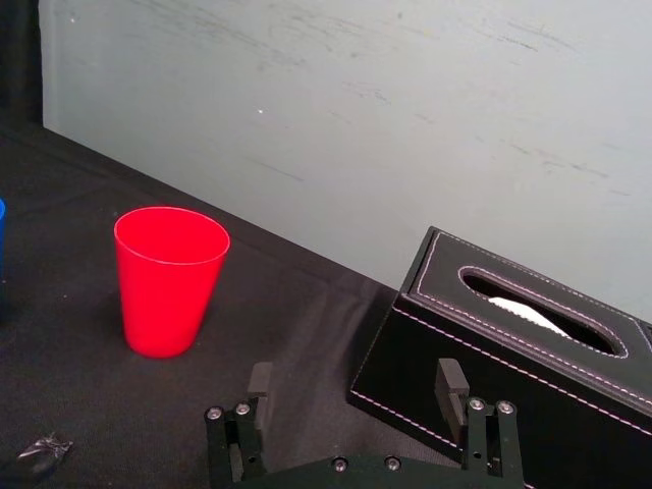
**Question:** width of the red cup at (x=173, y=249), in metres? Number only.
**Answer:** 0.054

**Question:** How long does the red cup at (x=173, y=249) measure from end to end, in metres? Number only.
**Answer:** 0.094

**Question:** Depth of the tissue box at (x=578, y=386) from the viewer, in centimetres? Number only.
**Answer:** 21.3

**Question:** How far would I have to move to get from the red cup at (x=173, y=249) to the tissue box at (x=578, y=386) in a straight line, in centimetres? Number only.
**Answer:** 25.7

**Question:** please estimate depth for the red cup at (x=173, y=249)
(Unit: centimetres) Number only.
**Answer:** 27.2

